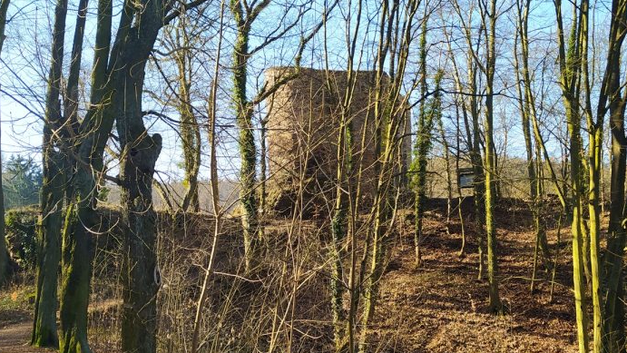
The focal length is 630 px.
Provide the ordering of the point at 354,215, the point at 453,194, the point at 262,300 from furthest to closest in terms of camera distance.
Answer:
the point at 453,194, the point at 262,300, the point at 354,215

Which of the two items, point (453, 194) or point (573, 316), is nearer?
point (573, 316)

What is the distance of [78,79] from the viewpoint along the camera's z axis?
979cm

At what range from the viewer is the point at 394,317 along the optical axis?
12937 millimetres

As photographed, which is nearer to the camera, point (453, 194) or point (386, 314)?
point (386, 314)

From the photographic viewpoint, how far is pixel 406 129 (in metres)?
16.7

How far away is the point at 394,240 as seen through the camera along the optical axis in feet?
37.8

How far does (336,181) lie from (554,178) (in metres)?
4.63

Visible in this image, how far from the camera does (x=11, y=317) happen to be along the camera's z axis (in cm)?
1546

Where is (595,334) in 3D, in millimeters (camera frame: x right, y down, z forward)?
(3372, 1888, 7491)

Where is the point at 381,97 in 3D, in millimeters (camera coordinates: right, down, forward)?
(991, -1147, 9244)

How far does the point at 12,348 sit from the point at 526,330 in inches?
471

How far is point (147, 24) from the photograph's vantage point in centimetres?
695

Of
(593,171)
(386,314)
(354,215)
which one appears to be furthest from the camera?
(386,314)

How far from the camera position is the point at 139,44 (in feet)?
22.6

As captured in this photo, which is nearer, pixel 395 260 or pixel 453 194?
pixel 395 260

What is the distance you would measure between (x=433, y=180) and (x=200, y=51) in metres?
15.4

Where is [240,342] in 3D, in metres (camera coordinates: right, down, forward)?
(-0.80, 1.82, 6.83)

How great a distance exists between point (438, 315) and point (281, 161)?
1100 centimetres

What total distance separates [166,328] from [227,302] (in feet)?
6.53

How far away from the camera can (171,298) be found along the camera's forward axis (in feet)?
24.8

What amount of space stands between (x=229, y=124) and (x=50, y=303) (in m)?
7.05

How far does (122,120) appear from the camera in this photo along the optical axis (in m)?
6.72
